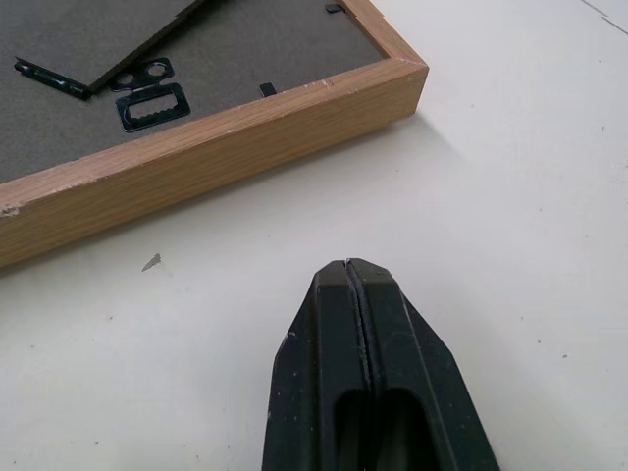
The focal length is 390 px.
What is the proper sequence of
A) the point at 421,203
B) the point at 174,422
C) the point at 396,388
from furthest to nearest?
1. the point at 421,203
2. the point at 174,422
3. the point at 396,388

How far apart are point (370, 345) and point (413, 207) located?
0.242 feet

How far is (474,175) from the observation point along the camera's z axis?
0.14 metres

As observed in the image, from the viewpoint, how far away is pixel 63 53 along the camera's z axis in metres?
0.13

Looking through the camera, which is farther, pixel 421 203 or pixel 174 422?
pixel 421 203

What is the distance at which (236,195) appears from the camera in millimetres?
127

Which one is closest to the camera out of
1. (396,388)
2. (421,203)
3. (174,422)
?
(396,388)

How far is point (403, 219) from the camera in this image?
0.12 metres

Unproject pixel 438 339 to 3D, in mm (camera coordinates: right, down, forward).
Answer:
(22, 18, 67)

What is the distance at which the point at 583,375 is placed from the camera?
0.329ft

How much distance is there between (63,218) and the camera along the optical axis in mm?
107

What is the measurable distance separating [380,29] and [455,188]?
0.06 meters

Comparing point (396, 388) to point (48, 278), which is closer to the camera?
point (396, 388)

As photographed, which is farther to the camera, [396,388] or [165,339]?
[165,339]

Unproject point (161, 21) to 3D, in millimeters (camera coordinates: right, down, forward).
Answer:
(-53, -78, 139)

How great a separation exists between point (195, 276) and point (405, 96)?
0.09 meters

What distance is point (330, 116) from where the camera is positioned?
4.90 inches

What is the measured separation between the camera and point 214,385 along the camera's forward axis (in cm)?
9.8

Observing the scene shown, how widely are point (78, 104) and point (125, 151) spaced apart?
0.03 metres

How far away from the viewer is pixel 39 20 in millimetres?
139

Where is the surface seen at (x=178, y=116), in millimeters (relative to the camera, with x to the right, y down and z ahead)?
(-41, -38, 122)

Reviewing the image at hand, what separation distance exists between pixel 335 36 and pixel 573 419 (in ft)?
0.46

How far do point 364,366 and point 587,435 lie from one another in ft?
0.24
